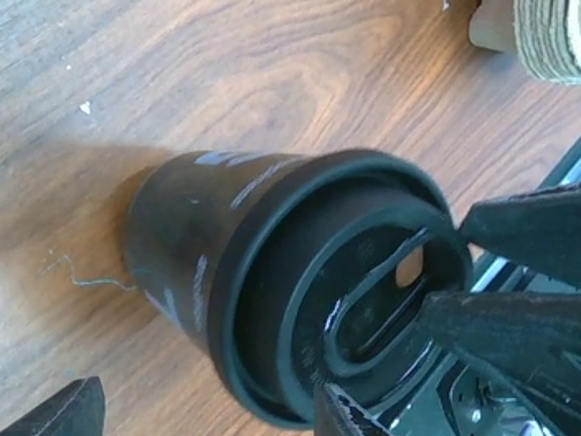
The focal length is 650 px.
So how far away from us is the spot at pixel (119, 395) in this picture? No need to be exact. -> Approx. 26 cm.
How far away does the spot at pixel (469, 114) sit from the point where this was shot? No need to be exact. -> Approx. 43 cm.
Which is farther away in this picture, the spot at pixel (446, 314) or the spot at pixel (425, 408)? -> The spot at pixel (425, 408).
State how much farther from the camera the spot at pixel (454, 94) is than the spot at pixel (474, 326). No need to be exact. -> Approx. 26 cm.
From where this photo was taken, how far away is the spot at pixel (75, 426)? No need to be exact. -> Approx. 12 cm.
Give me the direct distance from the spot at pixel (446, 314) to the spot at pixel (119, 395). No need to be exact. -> Approx. 15 cm.
